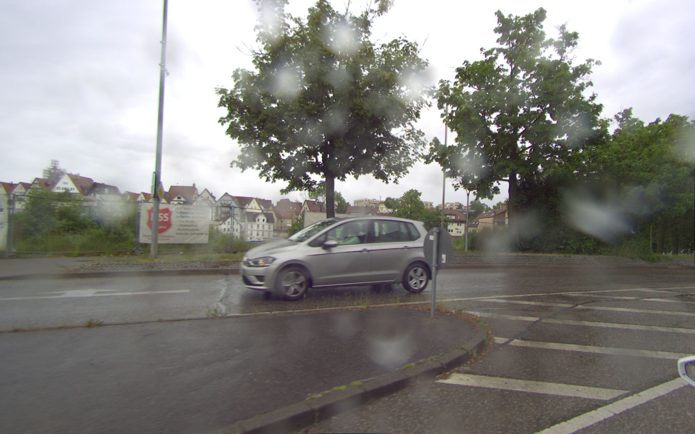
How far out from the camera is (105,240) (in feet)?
43.3

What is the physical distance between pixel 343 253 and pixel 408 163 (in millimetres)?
6880

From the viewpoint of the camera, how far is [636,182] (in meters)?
16.3

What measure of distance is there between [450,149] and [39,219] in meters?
17.9

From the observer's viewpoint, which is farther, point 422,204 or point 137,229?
point 422,204

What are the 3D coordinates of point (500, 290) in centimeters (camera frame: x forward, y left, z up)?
(783, -330, -151)

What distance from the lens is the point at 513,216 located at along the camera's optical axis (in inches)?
662

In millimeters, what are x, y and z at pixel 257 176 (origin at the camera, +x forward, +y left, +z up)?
(12729, 3314, 1484)

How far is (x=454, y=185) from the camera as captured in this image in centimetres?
1945

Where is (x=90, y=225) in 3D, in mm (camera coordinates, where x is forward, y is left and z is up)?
(16014, 11678, -232)

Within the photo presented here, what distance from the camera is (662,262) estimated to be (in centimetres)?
1569

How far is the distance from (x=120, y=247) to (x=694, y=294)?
56.3 feet

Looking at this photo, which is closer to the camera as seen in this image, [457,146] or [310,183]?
[310,183]

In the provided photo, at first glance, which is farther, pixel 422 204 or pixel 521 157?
pixel 422 204

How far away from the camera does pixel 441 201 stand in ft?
72.6

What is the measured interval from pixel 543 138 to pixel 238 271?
13.5 meters

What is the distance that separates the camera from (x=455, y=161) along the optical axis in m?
18.3

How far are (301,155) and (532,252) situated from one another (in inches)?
377

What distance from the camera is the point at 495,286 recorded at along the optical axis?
8397 mm

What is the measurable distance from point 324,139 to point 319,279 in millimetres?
5279

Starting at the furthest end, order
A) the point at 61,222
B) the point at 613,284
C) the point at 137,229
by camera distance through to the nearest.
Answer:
the point at 137,229 > the point at 61,222 > the point at 613,284

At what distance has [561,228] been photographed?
15473 mm

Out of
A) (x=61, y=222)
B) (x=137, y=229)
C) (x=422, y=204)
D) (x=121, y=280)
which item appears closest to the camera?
(x=121, y=280)
